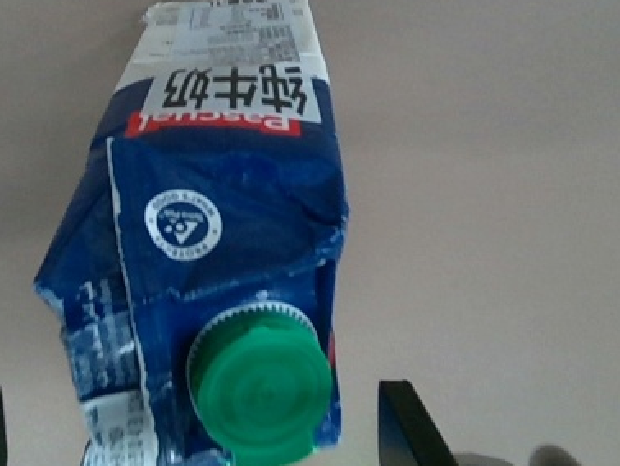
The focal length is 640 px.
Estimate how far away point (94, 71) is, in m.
0.316
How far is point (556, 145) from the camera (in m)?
0.331
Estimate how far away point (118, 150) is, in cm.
15.0
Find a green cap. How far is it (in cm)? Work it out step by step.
Pixel: (256, 368)
Edges: (242, 308), (281, 464)
Apparent size = sqrt((281 - 242)^2 + (464 - 308)^2) = 161 px
Physical size: about 3.6 cm
Depth = focal length * physical size / apparent size = 640 * 3.6 / 161 = 14.3 cm
